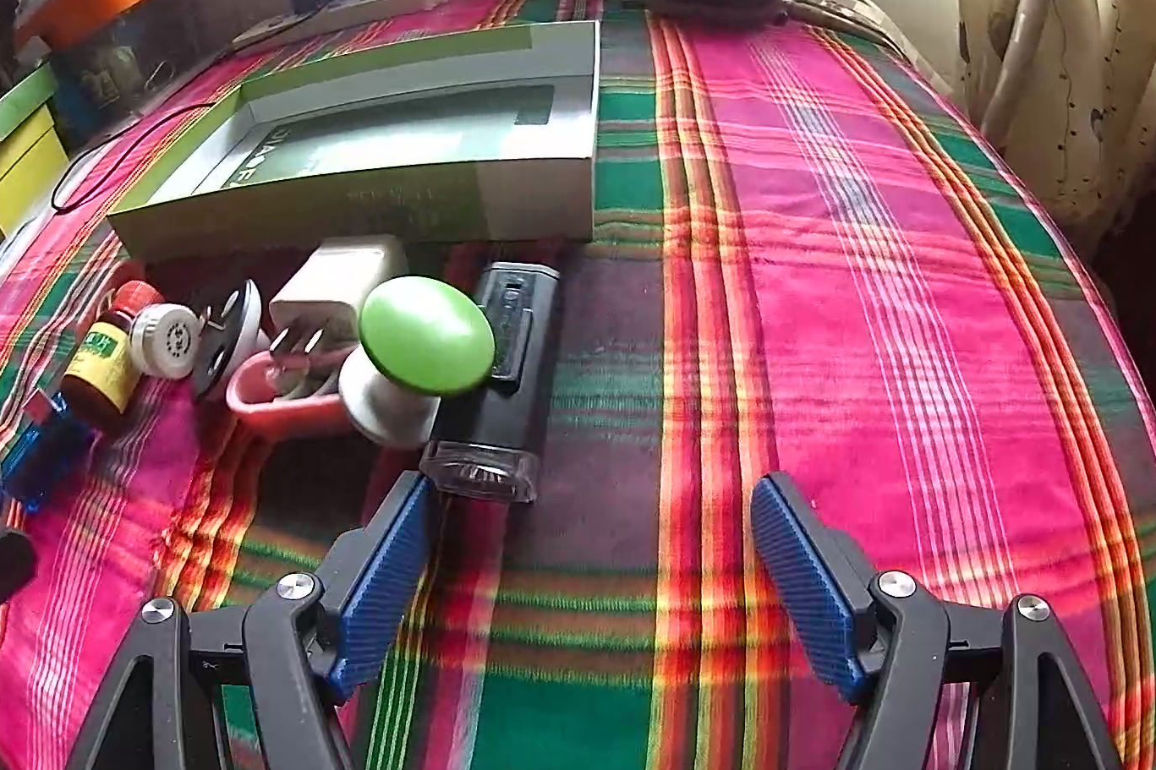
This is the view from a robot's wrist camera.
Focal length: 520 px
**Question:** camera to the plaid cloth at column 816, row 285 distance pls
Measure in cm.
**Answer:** around 16.8 centimetres

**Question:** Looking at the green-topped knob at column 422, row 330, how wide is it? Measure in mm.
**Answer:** around 33 millimetres

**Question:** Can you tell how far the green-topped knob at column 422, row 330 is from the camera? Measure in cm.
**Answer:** around 11.5 centimetres

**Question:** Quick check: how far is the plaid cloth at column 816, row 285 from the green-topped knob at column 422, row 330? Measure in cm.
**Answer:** around 13.0 centimetres

